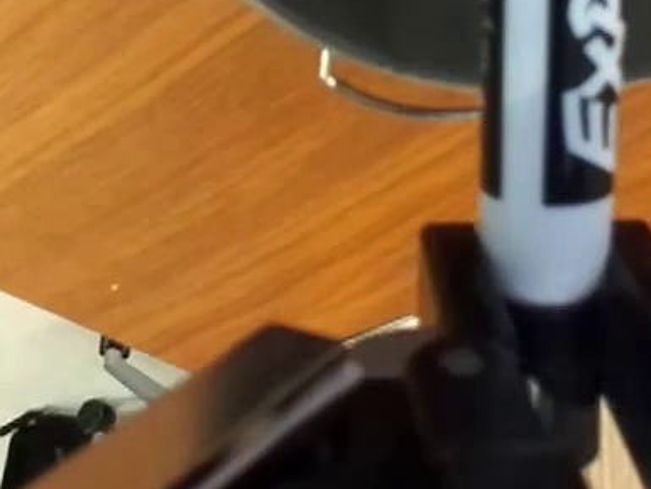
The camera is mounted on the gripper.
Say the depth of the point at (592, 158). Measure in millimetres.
145

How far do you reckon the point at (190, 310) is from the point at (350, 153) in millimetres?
109

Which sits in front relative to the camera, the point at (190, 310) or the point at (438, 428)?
point at (438, 428)

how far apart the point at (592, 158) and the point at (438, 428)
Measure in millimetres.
46

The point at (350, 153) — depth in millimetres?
329

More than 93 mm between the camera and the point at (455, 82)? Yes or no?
Yes

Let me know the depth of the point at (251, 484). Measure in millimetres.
114

